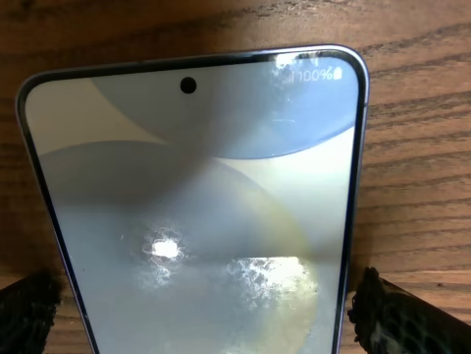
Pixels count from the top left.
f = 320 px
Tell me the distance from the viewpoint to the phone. Around 7.7 cm.
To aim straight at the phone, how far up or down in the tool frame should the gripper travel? Move 3.4 cm up.
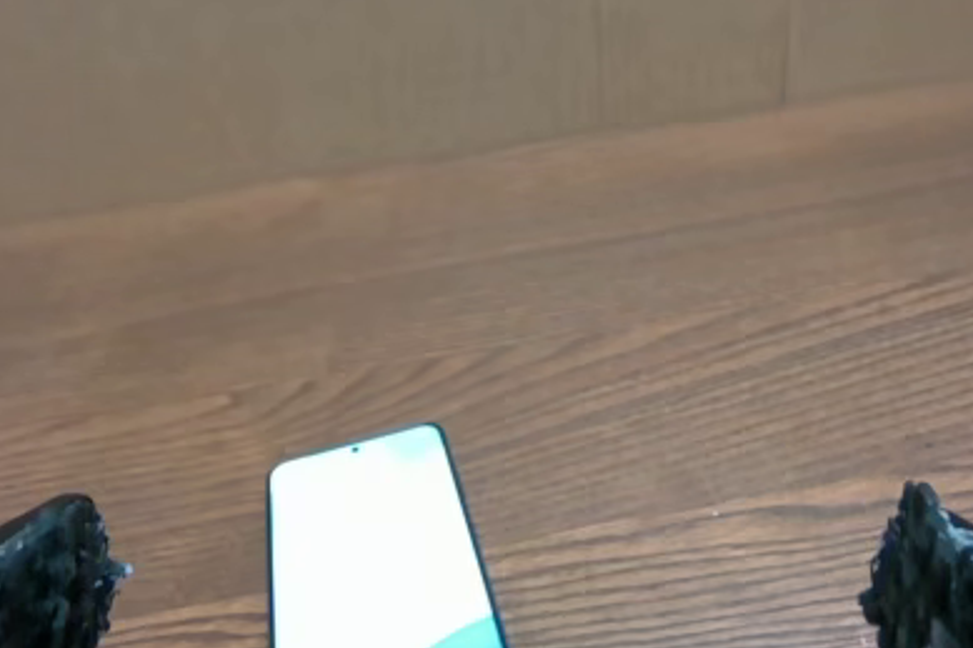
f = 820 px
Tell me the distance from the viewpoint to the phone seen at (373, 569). Around 28.8 cm.
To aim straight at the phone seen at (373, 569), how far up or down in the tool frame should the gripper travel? Move 15.5 cm down.
